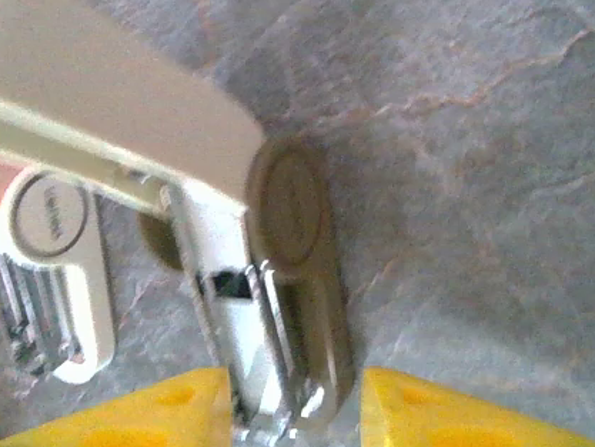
Query: What's the camera depth reading for the stapler located at [287, 317] in centimetres?
Result: 10.7
Query: Out of the small round disc located at [47, 214] and the spot at pixel [320, 0], which one is the farther away?
Result: small round disc located at [47, 214]
Query: Can you tell me whether the spot at pixel [14, 167] or the spot at pixel [578, 400] is closer to the camera?
Result: spot at pixel [578, 400]
Query: Tell me the distance from the camera to the spot at pixel [565, 353]. In centimetres, please.
Result: 9.9
